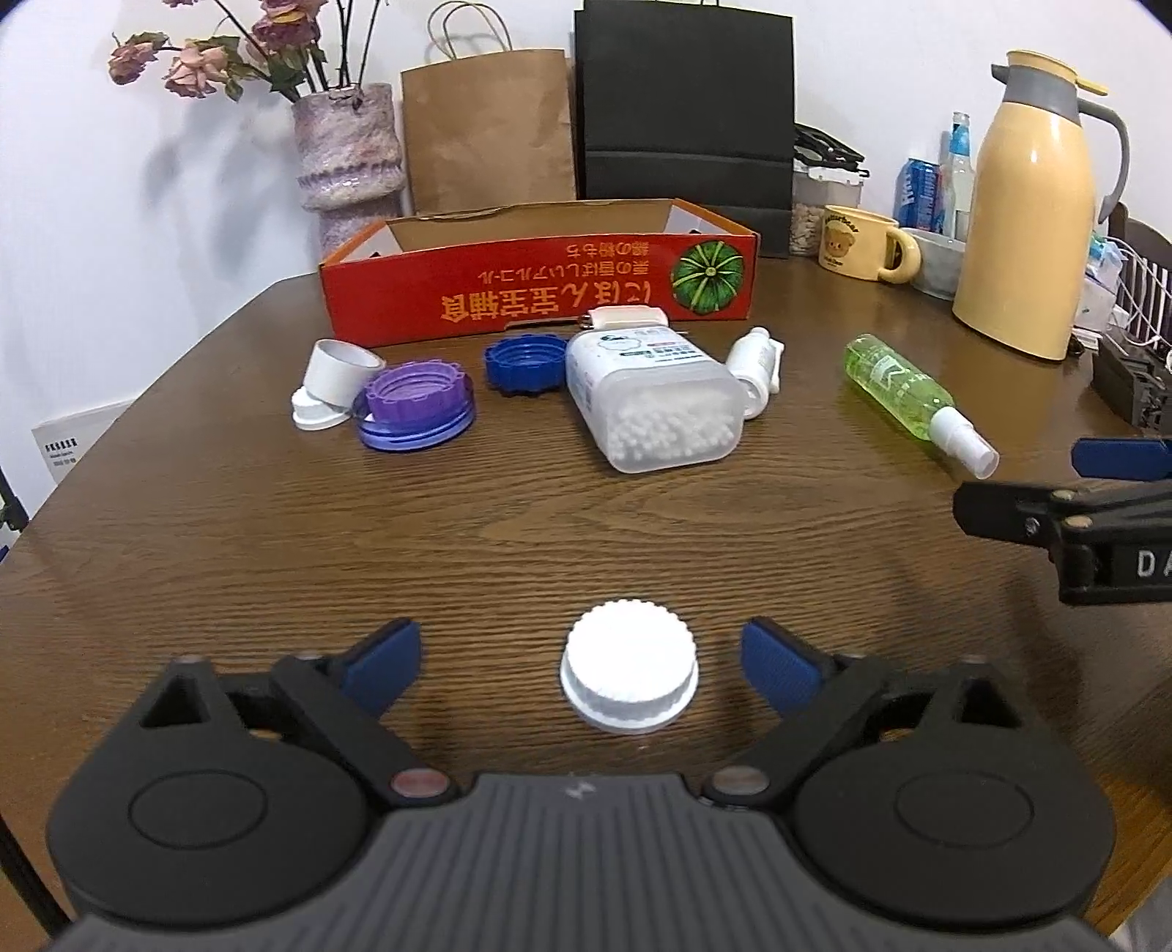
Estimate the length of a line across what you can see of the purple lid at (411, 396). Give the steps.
Actual size: about 5.4 cm
Edge pixels: (369, 407), (470, 382)
Apparent size = sqrt((470 - 369)^2 + (407 - 382)^2) = 104 px
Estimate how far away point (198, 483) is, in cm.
24.8
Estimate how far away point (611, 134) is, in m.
0.516
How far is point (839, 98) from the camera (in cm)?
57.0
